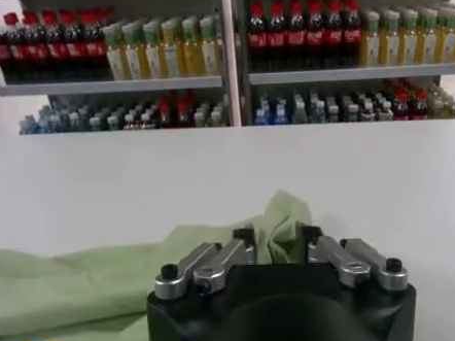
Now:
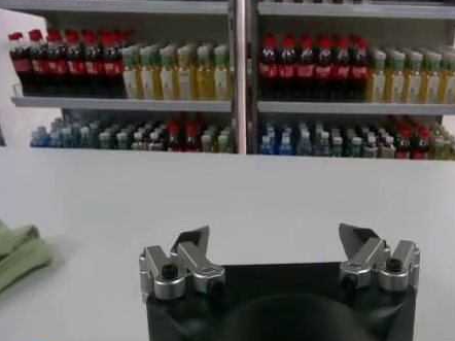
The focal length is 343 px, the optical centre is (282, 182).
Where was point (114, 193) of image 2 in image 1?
[103, 175]
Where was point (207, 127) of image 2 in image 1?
[199, 104]
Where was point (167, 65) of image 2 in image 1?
[152, 41]
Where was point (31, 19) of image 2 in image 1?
[5, 1]
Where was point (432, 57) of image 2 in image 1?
[428, 14]
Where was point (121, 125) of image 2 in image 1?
[111, 108]
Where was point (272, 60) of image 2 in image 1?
[260, 29]
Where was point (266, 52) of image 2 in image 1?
[253, 20]
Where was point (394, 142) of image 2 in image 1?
[392, 107]
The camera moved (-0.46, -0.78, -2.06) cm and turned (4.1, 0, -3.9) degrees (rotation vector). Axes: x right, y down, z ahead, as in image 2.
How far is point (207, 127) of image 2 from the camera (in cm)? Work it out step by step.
Match in image 1: (199, 104)
Lens distortion: small
Corrected for the turn = (199, 104) rotated by (-4.1, 0, 3.9) degrees = (205, 124)
Parallax in y = 124 - 127 = -3 px, too small to triangulate
Estimated depth ~ 156.1 cm
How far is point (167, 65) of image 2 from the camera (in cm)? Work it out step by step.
Match in image 1: (152, 41)
Lens distortion: small
Corrected for the turn = (152, 41) rotated by (-4.1, 0, 3.9) degrees = (164, 61)
Parallax in y = 61 - 65 = -4 px, too small to triangulate
Estimated depth ~ 133.7 cm
